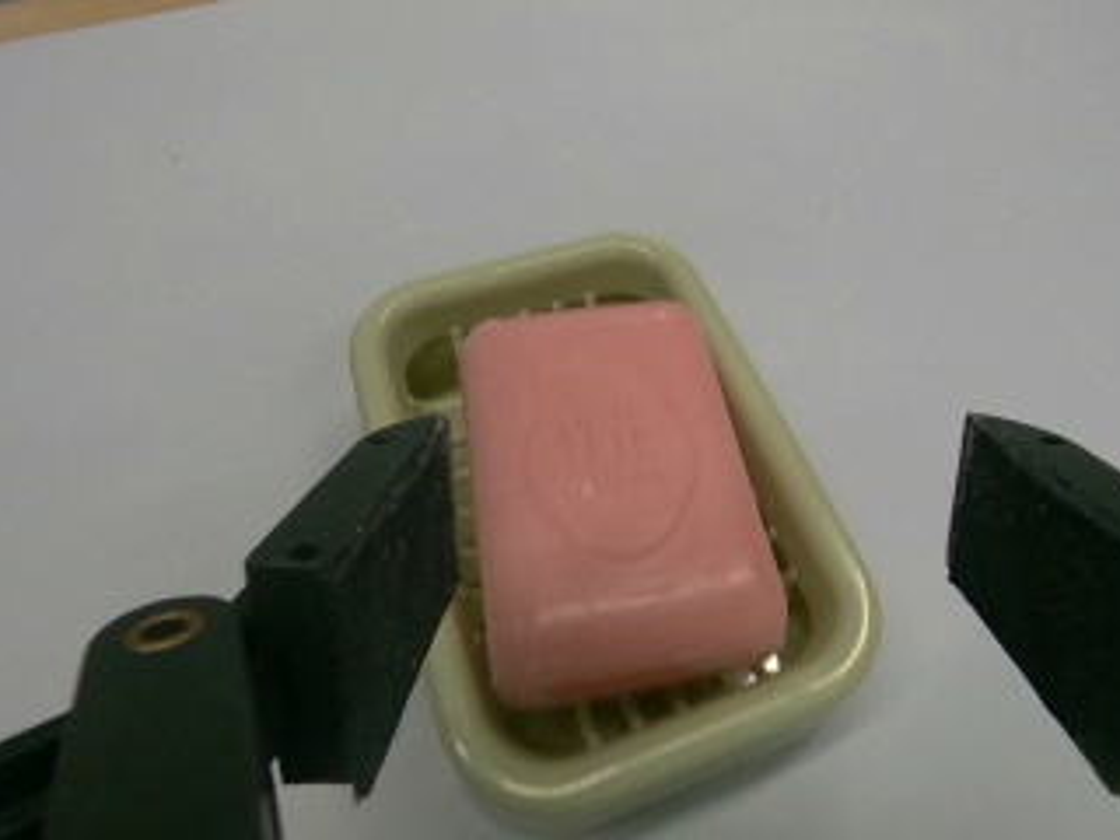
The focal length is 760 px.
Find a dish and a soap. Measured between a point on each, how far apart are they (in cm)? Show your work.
Dish: at (834, 579), depth ~ 14.8 cm
Soap: at (617, 502), depth ~ 14.3 cm
Gap across the image ~ 4.5 cm
Depth gap = 14.8 - 14.3 = 0.5 cm
Straight-line distance = sqrt(gap across the image**2 + depth gap**2) = sqrt(4.5**2 + 0.5**2) = 4.5 cm
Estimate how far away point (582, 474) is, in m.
0.146
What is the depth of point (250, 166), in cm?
24.8
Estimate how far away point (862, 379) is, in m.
0.212
